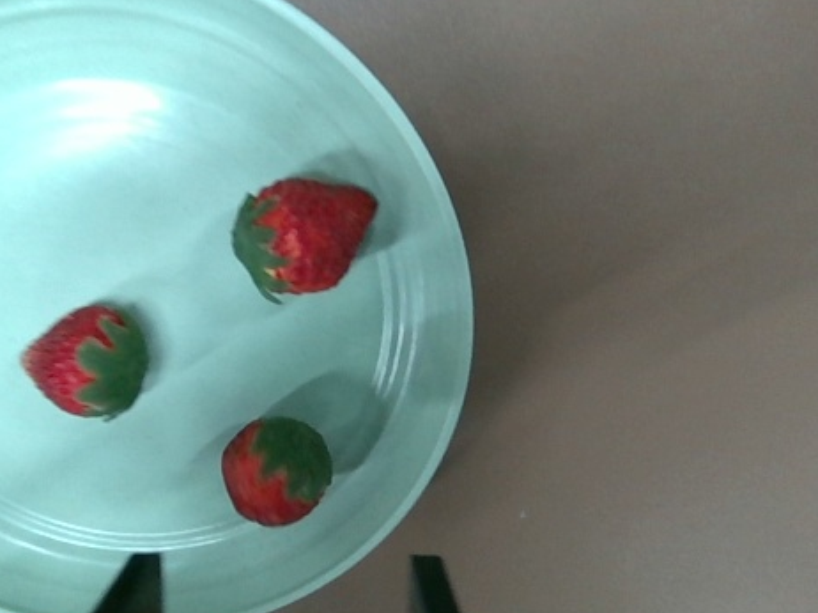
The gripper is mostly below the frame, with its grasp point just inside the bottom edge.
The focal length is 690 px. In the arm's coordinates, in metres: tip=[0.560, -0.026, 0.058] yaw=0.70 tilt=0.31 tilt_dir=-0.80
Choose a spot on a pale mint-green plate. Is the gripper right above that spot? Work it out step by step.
Pale mint-green plate: at (16, 130)
Spot straight below the gripper: (288, 508)
Error right in the picture ≈ -0.069 m
Error up in the picture ≈ 0.101 m
Picture right, in the arm's axes = (cos(yaw), sin(yaw)) = (cos(0.70), sin(0.70)) = (0.765, 0.644)
Picture up, in the arm's axes = (-sin(yaw), cos(yaw)) = (-0.644, 0.765)
Move = error right · picture right + error up · picture up = -0.069 · (0.765, 0.644) + 0.101 · (-0.644, 0.765) = (-0.118, 0.033) m
Target = tip + move = (0.560, -0.026) + (-0.118, 0.033) = (0.442, 0.007) m
Length of the move = √((-0.118)² + 0.033²) = 0.123 m
Lined up (within 0.02 m)? 0.123 ≥ 0.02, so no
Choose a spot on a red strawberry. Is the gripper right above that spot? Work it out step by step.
Red strawberry: at (300, 231)
Spot straight below the gripper: (288, 508)
Error right in the picture ≈ 0.005 m
Error up in the picture ≈ 0.079 m
Picture right, in the arm's axes = (cos(yaw), sin(yaw)) = (cos(0.70), sin(0.70)) = (0.765, 0.644)
Picture up, in the arm's axes = (-sin(yaw), cos(yaw)) = (-0.644, 0.765)
Move = error right · picture right + error up · picture up = 0.005 · (0.765, 0.644) + 0.079 · (-0.644, 0.765) = (-0.047, 0.064) m
Target = tip + move = (0.560, -0.026) + (-0.047, 0.064) = (0.513, 0.038) m
Length of the move = √((-0.047)² + 0.064²) = 0.079 m
Lined up (within 0.02 m)? 0.079 ≥ 0.02, so no
